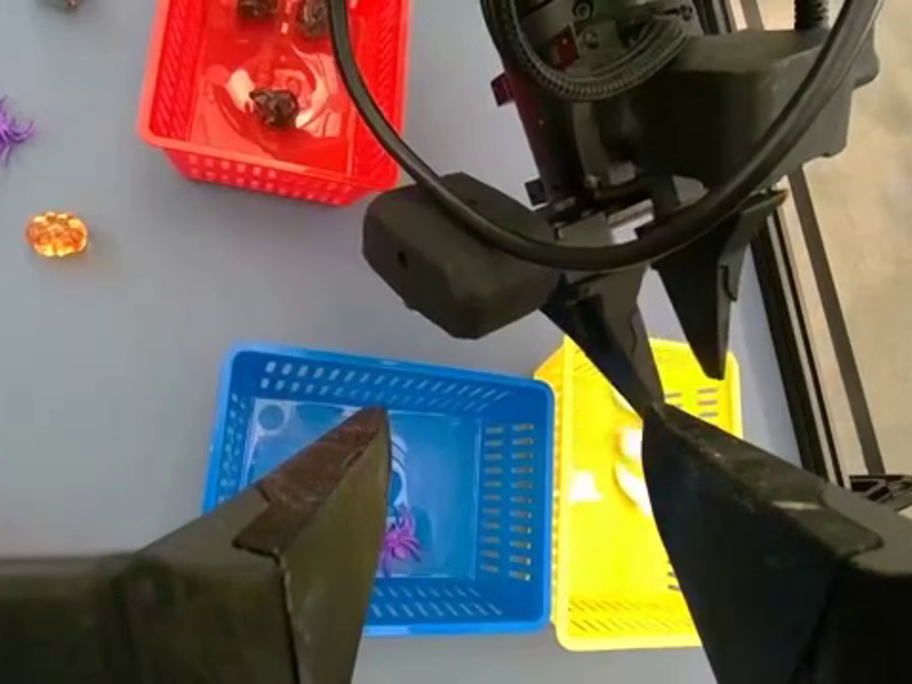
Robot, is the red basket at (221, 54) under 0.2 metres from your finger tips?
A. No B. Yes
A
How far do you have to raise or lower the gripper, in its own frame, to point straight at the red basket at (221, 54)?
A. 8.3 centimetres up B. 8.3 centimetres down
A
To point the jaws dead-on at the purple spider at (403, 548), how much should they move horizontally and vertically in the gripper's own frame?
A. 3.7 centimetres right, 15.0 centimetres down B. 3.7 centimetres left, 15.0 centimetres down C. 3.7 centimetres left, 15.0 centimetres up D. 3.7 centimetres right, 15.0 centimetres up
B
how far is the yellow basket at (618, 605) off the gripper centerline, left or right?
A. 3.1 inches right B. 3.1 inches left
A
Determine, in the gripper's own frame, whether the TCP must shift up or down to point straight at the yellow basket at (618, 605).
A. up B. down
B
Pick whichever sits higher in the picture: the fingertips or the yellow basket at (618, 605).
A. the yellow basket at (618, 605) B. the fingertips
B
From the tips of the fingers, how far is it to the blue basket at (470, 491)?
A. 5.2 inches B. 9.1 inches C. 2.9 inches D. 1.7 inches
B
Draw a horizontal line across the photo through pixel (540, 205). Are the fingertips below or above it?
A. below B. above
A
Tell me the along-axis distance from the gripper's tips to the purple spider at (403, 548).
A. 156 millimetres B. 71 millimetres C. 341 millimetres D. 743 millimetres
A
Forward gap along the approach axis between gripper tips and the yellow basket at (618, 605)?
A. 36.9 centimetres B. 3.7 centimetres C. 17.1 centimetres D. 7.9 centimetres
C
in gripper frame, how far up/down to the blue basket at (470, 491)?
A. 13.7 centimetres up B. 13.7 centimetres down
B
